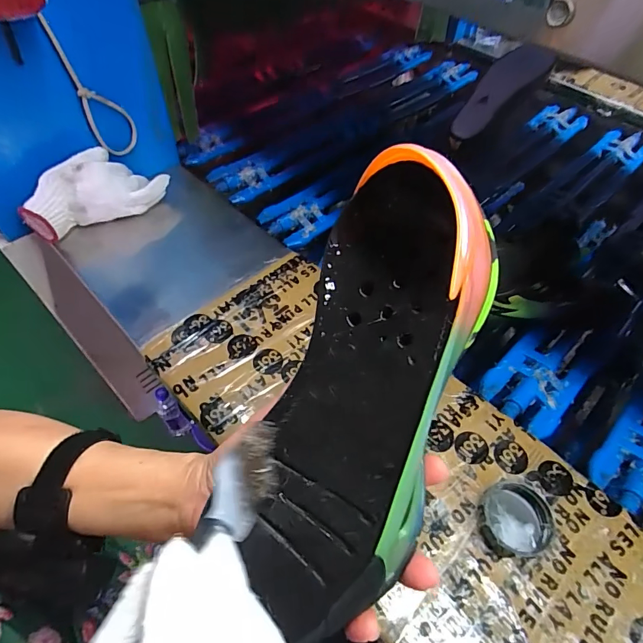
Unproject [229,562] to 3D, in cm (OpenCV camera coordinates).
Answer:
(-4.0, 10.6, 18.4)

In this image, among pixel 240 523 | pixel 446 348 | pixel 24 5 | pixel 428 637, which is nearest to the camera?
pixel 446 348

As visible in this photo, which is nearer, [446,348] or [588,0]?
[446,348]

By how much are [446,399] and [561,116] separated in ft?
2.552

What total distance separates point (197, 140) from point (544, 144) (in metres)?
0.692

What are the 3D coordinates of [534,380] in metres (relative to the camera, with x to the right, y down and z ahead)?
(0.258, 0.072, 0.507)

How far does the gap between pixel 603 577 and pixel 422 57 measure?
113.6 cm

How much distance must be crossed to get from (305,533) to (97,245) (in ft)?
1.867

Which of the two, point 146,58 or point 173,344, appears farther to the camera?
point 146,58

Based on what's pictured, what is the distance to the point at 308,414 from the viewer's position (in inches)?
9.13

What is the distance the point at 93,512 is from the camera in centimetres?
27.2

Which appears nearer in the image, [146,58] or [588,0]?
[588,0]

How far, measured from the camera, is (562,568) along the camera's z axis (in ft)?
1.211

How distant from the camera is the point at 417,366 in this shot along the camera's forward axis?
20.0cm

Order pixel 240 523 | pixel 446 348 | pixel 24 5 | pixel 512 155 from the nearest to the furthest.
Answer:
pixel 446 348 < pixel 240 523 < pixel 24 5 < pixel 512 155

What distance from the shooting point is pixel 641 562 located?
0.374 meters

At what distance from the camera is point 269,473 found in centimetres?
23.8

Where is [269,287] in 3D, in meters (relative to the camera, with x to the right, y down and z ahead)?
(-0.068, -0.044, 0.548)

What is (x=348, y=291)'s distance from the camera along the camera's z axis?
0.756 ft

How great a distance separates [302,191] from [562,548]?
606 mm

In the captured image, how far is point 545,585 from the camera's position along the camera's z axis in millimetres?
361

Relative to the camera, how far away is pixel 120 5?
0.557m

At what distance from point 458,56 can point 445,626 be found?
1173 millimetres
